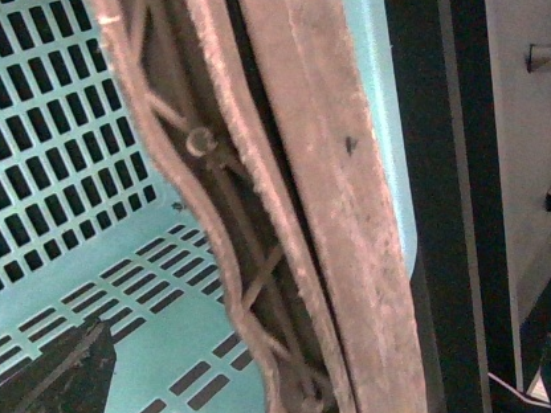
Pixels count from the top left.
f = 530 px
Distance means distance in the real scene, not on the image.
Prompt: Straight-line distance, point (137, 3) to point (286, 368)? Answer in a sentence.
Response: The straight-line distance between point (137, 3) and point (286, 368) is 0.056 meters.

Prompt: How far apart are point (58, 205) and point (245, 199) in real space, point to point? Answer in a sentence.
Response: The vector from point (58, 205) to point (245, 199) has a length of 0.314 meters.

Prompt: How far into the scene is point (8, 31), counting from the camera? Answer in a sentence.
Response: Measured from the camera, point (8, 31) is 0.316 meters away.

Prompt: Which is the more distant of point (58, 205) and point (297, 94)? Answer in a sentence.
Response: Between point (58, 205) and point (297, 94), the greater distance from the camera belongs to point (58, 205).

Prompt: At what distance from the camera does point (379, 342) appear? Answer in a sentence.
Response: The distance from the camera to point (379, 342) comes out to 0.081 meters.

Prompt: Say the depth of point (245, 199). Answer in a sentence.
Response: Point (245, 199) sits 0.072 meters from the camera.

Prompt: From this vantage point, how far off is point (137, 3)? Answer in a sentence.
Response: Measured from the camera, point (137, 3) is 0.063 meters away.

